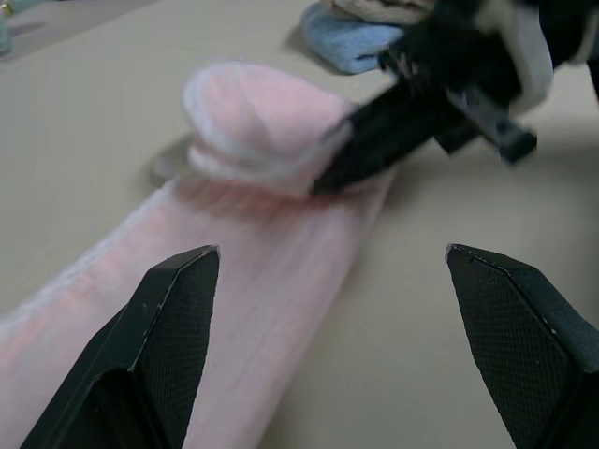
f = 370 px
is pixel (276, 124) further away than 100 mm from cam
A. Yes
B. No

A

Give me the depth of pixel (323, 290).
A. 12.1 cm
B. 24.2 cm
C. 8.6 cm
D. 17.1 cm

D

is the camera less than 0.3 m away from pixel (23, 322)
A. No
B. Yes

B

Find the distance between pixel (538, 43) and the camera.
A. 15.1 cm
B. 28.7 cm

A

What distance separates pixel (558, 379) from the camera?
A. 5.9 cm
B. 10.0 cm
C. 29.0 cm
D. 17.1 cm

A

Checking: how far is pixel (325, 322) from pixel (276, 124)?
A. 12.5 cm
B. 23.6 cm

A

